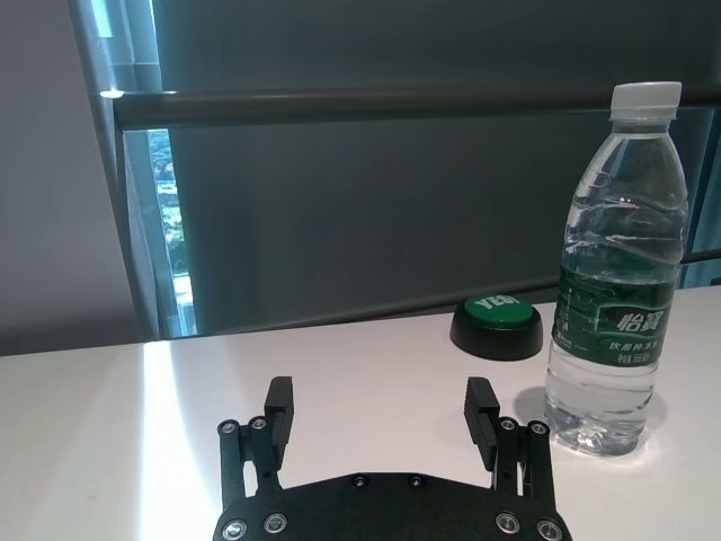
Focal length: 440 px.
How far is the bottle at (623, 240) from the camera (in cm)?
26.0
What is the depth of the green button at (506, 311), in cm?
39.3
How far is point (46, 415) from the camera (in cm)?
33.5
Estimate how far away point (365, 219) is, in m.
0.924
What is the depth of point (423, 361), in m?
0.396
